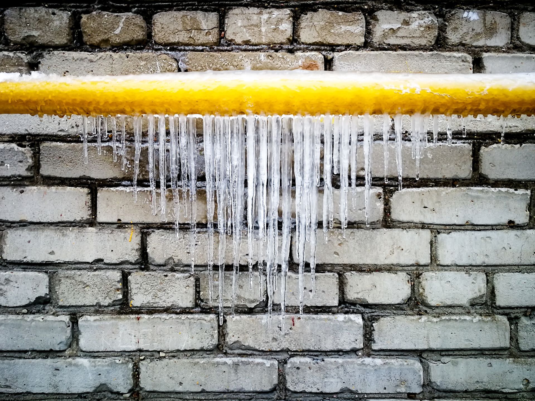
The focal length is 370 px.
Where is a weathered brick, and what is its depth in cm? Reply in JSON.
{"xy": [249, 61], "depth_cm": 66.0}
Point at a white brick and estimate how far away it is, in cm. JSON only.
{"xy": [461, 205], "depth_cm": 67.3}
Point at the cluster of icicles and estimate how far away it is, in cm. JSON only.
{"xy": [265, 181], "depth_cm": 58.0}
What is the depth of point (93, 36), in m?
0.663
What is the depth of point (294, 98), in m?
0.472
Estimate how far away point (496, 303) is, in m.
0.678
